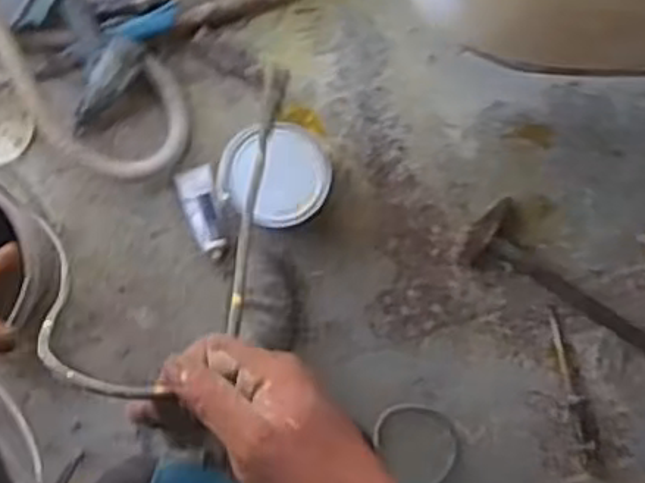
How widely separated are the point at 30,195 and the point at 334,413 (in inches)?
41.23

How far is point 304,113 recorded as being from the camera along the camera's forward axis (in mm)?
1424

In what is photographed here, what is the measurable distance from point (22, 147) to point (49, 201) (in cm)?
9.6

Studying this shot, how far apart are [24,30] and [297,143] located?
0.452 meters

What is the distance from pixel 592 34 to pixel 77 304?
2.903 feet

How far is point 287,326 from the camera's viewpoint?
1456 mm

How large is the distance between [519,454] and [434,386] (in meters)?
0.173

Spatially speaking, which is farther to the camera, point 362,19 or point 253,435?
point 362,19

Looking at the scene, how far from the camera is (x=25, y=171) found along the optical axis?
4.655 ft

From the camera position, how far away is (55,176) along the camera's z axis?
1.417m

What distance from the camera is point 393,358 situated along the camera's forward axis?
4.856ft

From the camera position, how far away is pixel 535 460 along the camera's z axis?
1.519 metres

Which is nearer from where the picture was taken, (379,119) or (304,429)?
(304,429)

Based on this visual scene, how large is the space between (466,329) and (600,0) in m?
0.776

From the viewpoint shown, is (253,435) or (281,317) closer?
(253,435)

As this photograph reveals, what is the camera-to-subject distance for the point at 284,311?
145.5 centimetres

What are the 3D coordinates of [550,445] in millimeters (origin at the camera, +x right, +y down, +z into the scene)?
(349, 317, 1522)

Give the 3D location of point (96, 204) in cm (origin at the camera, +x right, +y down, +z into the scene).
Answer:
(-35.5, -5.8, 142.2)

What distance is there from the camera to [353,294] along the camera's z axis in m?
1.480

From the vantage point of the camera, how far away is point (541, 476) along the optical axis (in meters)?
1.522

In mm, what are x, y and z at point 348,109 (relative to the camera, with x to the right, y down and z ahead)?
(38, -207, 1459)
